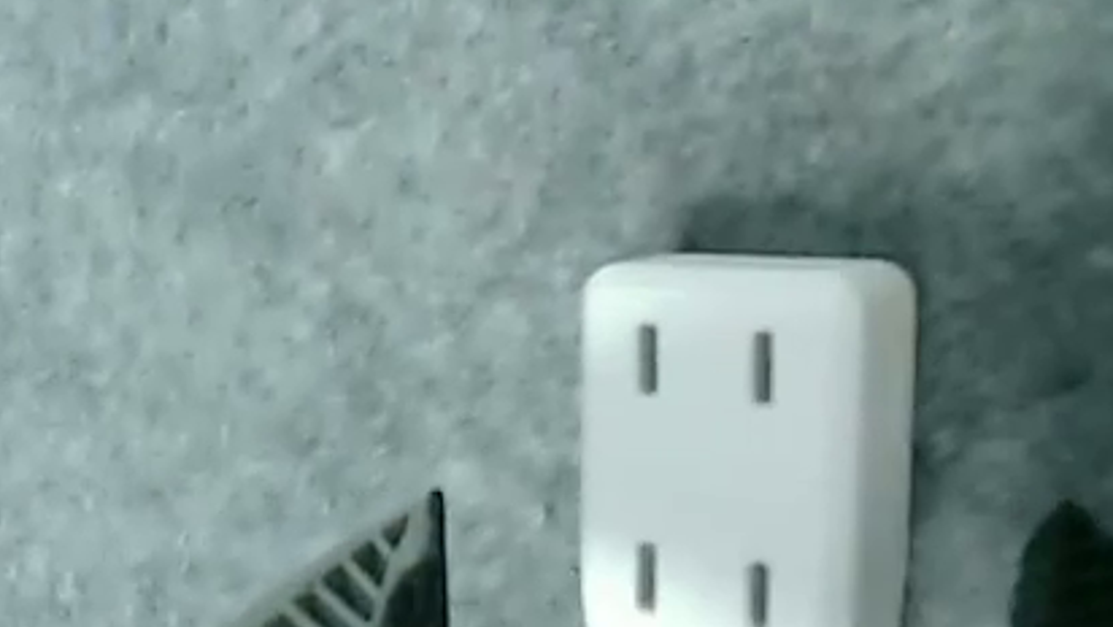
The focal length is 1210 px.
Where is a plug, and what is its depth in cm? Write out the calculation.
Position in the image: (746, 379)
Edge pixels: (581, 530), (905, 535)
Apparent span = √((905 - 581)² + (535 - 530)²) = 324 px
Physical span ≈ 3.6 cm
Depth = focal length · physical span / apparent span = 1210 · 3.6 / 324 = 13.4 cm
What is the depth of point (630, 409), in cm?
13.4
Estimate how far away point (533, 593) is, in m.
0.169
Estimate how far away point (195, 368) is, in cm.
20.4
